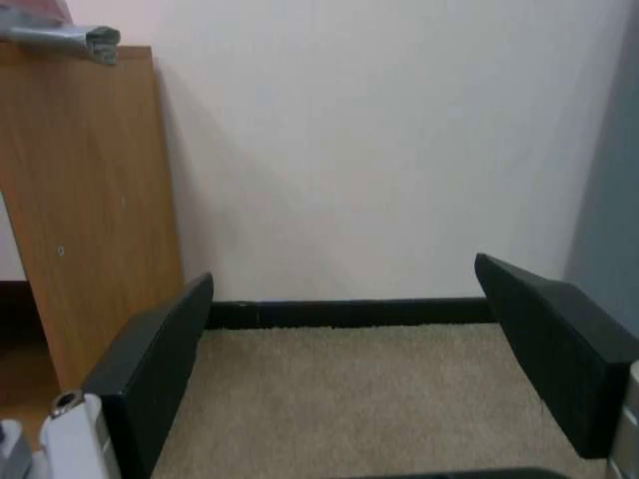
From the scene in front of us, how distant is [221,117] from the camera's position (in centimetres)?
60.2

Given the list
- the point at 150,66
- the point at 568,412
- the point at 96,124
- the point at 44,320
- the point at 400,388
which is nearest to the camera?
the point at 568,412

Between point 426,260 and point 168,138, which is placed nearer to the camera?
point 168,138

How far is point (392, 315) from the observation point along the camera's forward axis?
0.746 m

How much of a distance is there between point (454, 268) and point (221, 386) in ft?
1.719

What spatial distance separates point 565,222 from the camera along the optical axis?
69.2 centimetres

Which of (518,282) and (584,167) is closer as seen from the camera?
(518,282)

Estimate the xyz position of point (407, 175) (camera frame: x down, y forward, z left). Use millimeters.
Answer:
(-98, 649, -174)

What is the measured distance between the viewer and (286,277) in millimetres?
714

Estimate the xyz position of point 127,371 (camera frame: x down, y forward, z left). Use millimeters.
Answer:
(24, 79, 47)

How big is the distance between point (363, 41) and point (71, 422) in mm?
597

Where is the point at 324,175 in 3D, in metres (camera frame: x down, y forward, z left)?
(-0.098, 0.644, -0.009)

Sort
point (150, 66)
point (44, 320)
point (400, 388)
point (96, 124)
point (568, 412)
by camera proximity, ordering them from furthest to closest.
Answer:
point (400, 388), point (150, 66), point (96, 124), point (44, 320), point (568, 412)

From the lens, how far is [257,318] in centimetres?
73.6

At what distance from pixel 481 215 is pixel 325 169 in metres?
0.338

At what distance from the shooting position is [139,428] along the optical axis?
0.078 m

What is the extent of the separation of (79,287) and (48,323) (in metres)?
0.049

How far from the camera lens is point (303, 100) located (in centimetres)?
59.8

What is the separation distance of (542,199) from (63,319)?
0.827m

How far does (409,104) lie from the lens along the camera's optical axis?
0.607 m

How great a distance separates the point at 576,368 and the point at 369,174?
58.2 cm

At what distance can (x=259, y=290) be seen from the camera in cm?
72.2

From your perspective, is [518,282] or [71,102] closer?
[518,282]
